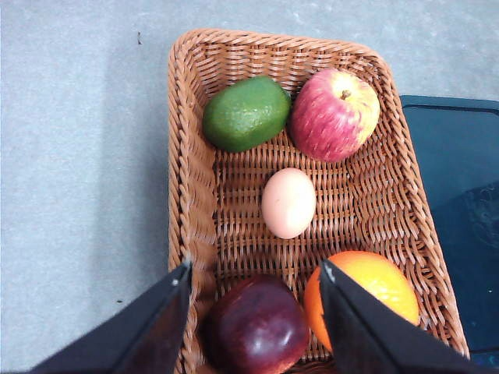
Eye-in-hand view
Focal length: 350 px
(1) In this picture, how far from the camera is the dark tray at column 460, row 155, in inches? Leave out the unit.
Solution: 15.1
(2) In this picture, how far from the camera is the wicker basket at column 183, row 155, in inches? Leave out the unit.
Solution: 9.9
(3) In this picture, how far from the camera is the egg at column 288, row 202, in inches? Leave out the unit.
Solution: 10.7
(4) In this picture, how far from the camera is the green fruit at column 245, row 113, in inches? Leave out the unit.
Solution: 10.9
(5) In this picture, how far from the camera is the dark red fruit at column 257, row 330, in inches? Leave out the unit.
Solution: 8.4
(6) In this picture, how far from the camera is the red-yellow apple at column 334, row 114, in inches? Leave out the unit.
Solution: 10.8
